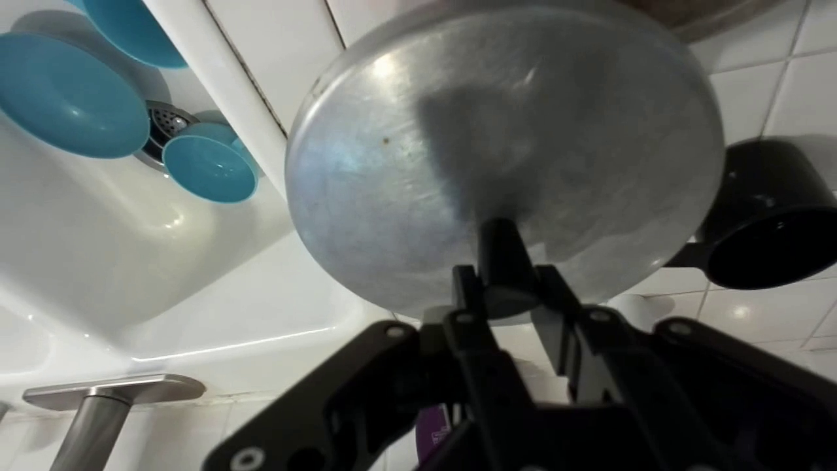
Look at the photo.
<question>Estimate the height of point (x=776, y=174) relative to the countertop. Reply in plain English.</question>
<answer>Relative to the countertop, the height of point (x=776, y=174) is 32 mm.</answer>
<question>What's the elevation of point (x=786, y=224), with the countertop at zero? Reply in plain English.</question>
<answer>Relative to the countertop, the height of point (x=786, y=224) is 37 mm.</answer>
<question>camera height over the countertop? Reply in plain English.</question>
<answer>The lens's height over the countertop is 234 mm.</answer>
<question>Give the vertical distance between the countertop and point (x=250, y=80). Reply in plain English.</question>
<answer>Relative to the countertop, the height of point (x=250, y=80) is 0 mm.</answer>
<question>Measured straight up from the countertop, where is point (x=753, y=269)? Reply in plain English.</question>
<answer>Relative to the countertop, the height of point (x=753, y=269) is 52 mm.</answer>
